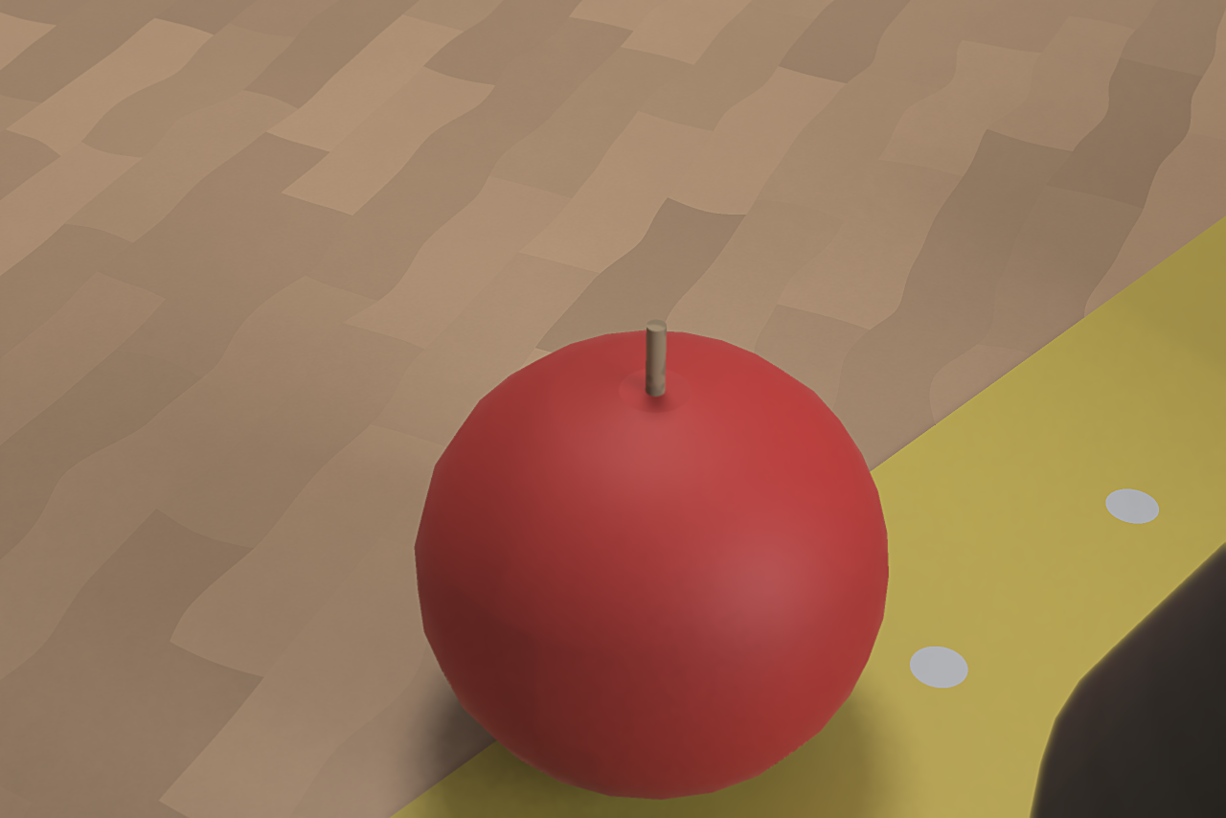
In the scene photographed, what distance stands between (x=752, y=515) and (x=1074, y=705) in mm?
102

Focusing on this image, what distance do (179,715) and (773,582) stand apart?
0.097 meters

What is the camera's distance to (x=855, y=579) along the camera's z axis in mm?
250

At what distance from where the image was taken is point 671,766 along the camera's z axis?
0.249 metres

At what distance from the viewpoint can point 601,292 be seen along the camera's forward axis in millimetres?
371

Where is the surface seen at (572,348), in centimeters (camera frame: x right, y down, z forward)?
(-0.5, -0.8, 26.6)

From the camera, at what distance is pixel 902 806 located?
0.274 m

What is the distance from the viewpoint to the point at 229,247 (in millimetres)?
382

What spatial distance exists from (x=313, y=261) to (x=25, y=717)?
0.121 m

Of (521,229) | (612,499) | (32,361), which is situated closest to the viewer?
(612,499)

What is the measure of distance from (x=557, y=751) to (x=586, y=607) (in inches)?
0.90

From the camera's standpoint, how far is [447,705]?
289mm

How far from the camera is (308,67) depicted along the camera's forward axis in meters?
0.438

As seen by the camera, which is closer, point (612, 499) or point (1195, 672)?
point (1195, 672)

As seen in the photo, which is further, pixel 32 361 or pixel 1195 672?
pixel 32 361

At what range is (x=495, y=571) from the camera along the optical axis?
0.245 m

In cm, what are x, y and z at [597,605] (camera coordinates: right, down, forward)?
(-0.2, 2.4, 23.9)

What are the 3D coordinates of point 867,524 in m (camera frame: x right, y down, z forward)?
(0.033, 0.015, 0.255)

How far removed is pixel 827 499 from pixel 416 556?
56 millimetres

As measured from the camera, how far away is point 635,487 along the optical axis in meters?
0.241

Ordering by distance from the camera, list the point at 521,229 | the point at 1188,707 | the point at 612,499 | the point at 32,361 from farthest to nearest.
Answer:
the point at 521,229 → the point at 32,361 → the point at 612,499 → the point at 1188,707
